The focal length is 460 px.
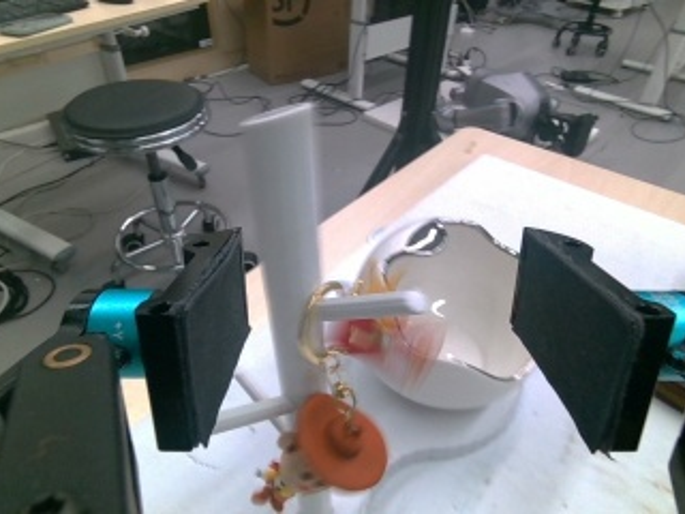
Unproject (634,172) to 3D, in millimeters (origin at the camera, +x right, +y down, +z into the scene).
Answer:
(1250, -362, 1980)

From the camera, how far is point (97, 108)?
104.2 centimetres

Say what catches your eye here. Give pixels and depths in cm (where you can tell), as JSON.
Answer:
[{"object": "keychain charm", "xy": [335, 444], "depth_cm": 18.5}, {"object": "white bowl", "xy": [454, 322]}, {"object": "white peg stand", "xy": [285, 258], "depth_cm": 16.0}]

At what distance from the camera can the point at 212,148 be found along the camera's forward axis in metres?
2.00

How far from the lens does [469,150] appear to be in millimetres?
700

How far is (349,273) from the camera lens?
48.4cm

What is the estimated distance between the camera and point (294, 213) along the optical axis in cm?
15.3

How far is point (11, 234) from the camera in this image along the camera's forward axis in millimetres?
1427

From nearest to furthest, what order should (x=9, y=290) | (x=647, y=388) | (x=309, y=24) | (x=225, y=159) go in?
1. (x=647, y=388)
2. (x=9, y=290)
3. (x=225, y=159)
4. (x=309, y=24)

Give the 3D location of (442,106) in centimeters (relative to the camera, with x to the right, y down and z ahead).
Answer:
(44.9, -68.2, 209.2)

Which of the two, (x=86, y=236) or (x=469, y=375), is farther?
(x=86, y=236)

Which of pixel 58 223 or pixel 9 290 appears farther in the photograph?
pixel 58 223

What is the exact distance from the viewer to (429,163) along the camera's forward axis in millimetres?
665

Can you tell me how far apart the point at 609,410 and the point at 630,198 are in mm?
640

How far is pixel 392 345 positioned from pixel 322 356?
106 mm

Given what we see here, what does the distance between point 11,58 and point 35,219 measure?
0.63m

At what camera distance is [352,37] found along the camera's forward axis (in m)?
2.20

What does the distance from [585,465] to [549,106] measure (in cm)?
193.2
